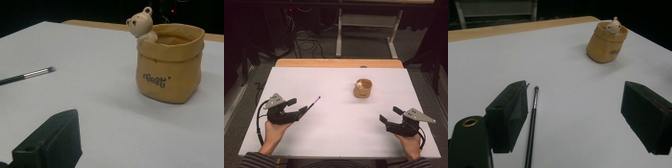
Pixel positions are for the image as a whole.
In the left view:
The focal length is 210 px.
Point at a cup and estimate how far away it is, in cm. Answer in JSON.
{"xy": [169, 63], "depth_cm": 22.7}
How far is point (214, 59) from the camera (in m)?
0.342
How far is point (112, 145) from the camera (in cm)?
21.7
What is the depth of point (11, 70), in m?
0.387
